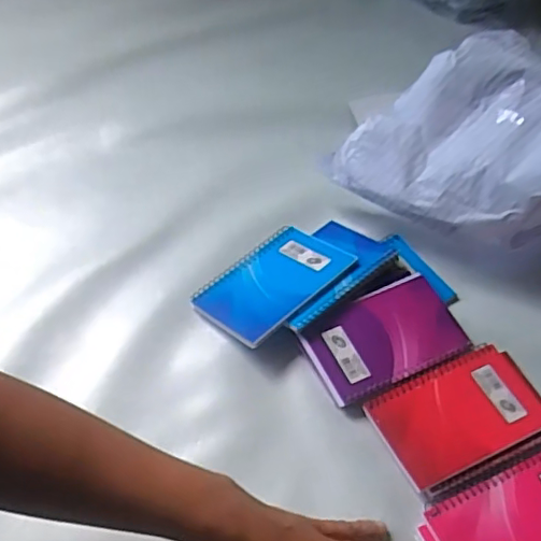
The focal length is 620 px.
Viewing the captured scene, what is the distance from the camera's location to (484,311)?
1.866 ft

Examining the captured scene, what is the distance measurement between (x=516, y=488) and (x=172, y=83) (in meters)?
0.55

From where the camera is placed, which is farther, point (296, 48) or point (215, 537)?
point (296, 48)

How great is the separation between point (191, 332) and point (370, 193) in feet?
0.69

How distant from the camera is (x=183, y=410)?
19.28 inches

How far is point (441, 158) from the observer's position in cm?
57.1

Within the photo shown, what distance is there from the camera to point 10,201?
605mm

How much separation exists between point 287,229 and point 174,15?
1.235 ft

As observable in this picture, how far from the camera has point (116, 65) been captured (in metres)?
0.76

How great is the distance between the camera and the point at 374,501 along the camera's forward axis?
45.1 centimetres

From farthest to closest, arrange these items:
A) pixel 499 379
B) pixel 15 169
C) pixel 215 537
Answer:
pixel 15 169
pixel 499 379
pixel 215 537

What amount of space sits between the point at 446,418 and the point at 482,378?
5.1 centimetres

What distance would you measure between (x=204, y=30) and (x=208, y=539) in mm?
639

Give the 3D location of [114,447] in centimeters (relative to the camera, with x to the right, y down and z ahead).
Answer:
(-9.1, 10.3, 34.9)

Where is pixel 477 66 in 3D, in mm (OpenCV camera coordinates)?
(179, -175, 570)

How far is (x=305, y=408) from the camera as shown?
49.8cm

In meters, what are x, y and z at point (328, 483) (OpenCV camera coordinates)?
(0.044, 0.163, 0.460)

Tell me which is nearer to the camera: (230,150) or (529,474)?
(529,474)

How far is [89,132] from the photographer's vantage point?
661mm

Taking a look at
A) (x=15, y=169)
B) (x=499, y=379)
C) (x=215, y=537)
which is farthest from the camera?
(x=15, y=169)

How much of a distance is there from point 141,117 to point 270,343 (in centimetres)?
30.7

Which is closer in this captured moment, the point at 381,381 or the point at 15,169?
the point at 381,381

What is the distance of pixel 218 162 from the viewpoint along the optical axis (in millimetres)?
658
